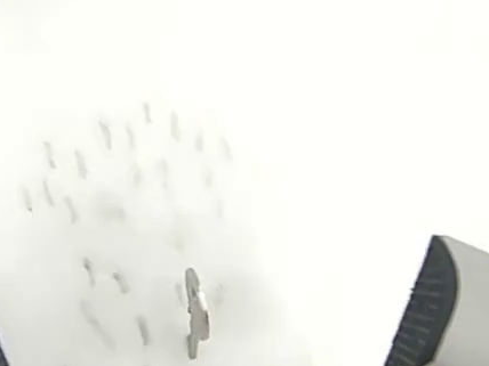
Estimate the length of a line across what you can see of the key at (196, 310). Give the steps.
Actual size ≈ 2.3 cm
Edge pixels: (195, 271), (198, 348)
Size in pixels = sqrt((198 - 195)^2 + (348 - 271)^2) = 77 px
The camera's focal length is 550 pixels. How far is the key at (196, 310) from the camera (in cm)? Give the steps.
Distance from the camera = focal length * actual size / size in pixels = 550 * 2.3 / 77 = 16.4 cm
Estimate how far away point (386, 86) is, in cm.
19.1
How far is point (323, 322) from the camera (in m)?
0.178
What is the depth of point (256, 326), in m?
0.170
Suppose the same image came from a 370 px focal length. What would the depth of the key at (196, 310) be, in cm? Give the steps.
Distance from the camera = focal length * actual size / size in pixels = 370 * 2.3 / 77 = 11.1 cm
